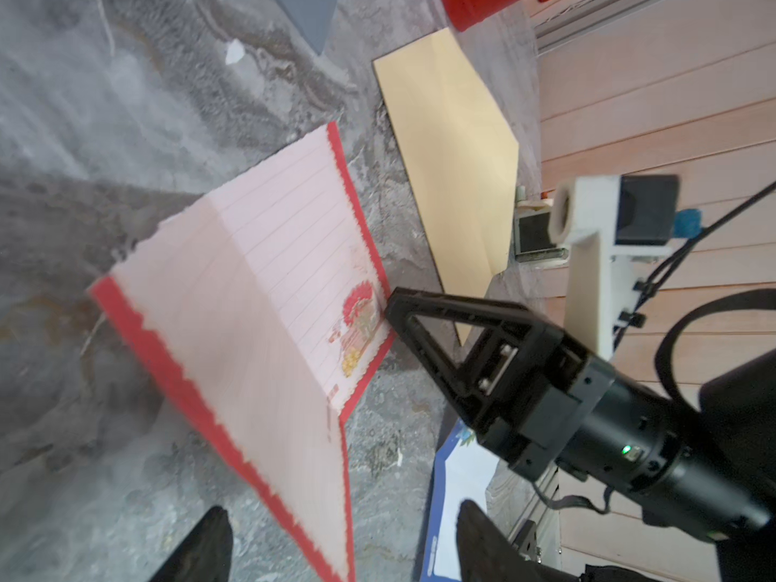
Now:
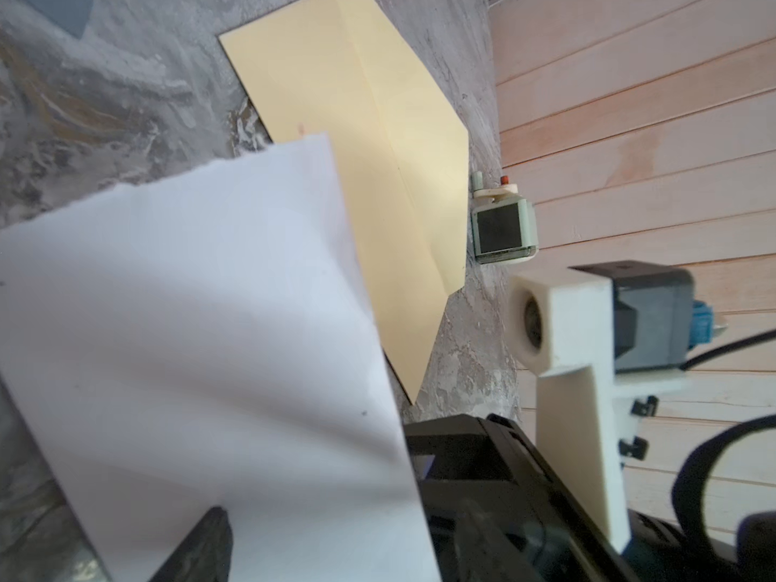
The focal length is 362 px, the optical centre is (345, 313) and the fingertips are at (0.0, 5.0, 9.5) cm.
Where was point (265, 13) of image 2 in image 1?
[394, 49]
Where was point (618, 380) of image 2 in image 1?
[617, 244]
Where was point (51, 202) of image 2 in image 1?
[304, 136]
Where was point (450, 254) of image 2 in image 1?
[496, 242]
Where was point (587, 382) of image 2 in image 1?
[595, 244]
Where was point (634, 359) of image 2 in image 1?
[631, 232]
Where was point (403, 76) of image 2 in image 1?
[472, 100]
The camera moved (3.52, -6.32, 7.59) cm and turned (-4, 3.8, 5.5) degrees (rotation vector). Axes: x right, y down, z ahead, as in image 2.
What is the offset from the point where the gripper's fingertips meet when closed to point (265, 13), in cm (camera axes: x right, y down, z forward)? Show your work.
Same point in image 1: (394, 49)
Lens distortion: small
Corrected for the turn = (394, 49) rotated by (4, -3.8, -5.5) degrees = (344, 7)
Shift in x = 344 - 265 = 79 px
Pixels from centre = 344 - 345 = -1 px
Depth = (focal length · move right - pixels from centre · move ahead) / shift = (362 · 3.52 - (-1) · 7.59) / 79 = (1274.24 - (-7.59)) / 79 = 1281.83 / 79 = 16.2 cm
Right of the camera ≈ -3.6 cm
Down from the camera ≈ -12.6 cm
From the fingertips = (right, down, depth) - fingertips = (-3.6, -12.6, 16.2) - (0.0, 5.0, 9.5) = (-3.6, -17.6, 6.7) cm
If I closed now, would that point be between the fingertips? no
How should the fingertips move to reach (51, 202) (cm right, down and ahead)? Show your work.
Same point in image 1: (304, 136)
Lens distortion: small
Corrected for the turn = (304, 136) rotated by (4, -3.8, -5.5) degrees = (259, 107)
Shift in x = 259 - 51 = 208 px
Pixels from centre = 259 - 345 = -86 px
Depth = (focal length · move right - pixels from centre · move ahead) / shift = (362 · 3.52 - (-86) · 7.59) / 208 = (1274.24 - (-652.74)) / 208 = 1926.98 / 208 = 9.3 cm
Right of the camera = (x - centre x) · depth / focal length = (51 - 345) · 9.3 / 362 = -7.6 cm
Down from the camera = (y - centre y) · depth / focal length = (202 - 313) · 9.3 / 362 = -2.9 cm
From the fingertips = (right, down, depth) - fingertips = (-7.6, -2.9, 9.3) - (0.0, 5.0, 9.5) = (-7.6, -7.9, -0.2) cm
If I closed now, would that point be between the fingertips? no
